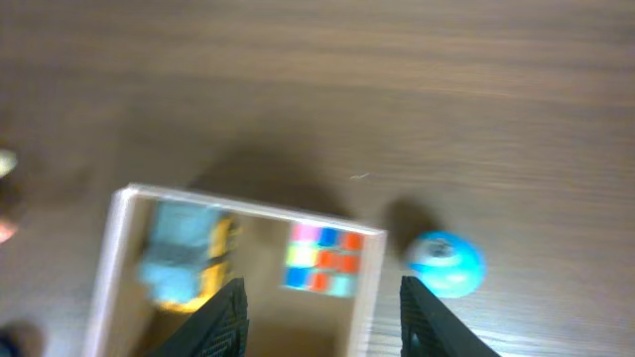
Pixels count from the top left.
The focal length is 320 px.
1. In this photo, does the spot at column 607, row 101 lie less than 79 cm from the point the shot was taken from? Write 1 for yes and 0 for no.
1
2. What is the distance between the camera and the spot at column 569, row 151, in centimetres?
33.3 cm
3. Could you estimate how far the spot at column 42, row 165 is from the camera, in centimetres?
33.4 cm
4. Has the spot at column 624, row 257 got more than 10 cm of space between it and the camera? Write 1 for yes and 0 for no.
1
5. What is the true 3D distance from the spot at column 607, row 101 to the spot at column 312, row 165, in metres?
0.319 m
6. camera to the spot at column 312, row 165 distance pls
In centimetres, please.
33.3 cm
